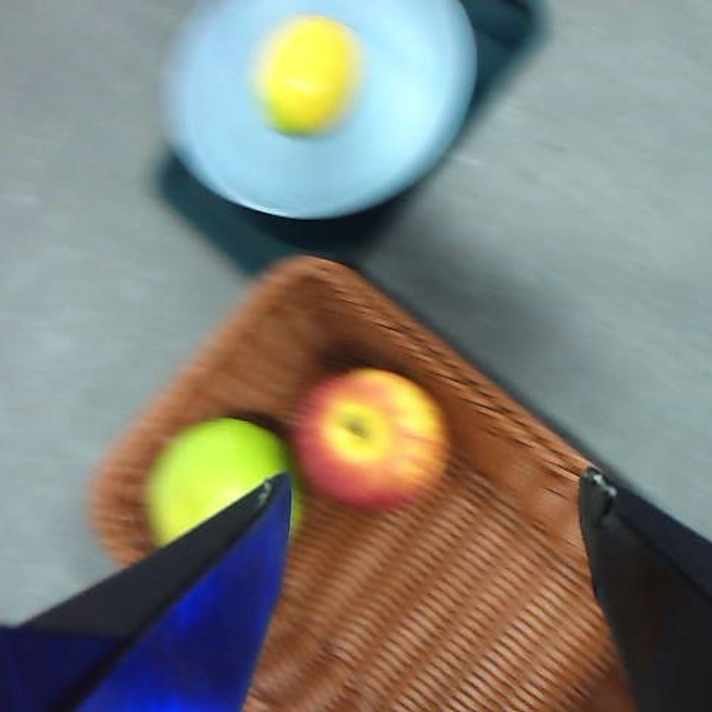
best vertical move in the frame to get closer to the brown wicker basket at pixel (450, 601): down
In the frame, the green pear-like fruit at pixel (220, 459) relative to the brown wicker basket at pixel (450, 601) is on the left.
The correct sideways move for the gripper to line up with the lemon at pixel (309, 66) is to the left.
